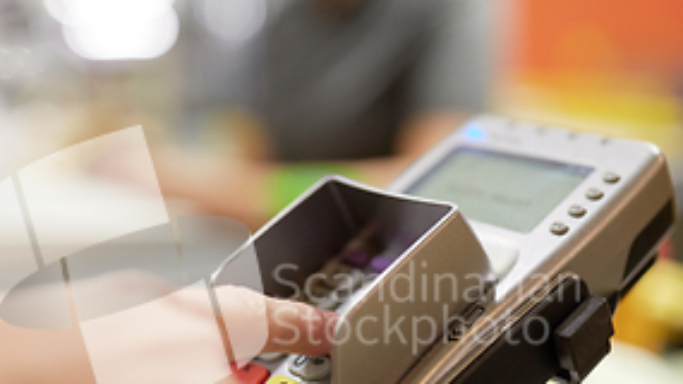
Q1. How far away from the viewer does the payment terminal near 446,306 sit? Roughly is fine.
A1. 42 centimeters or so.

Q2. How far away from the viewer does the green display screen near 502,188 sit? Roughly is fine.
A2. 49 centimeters or so.

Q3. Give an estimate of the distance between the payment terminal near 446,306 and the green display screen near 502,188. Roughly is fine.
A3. Close to 9 centimeters.

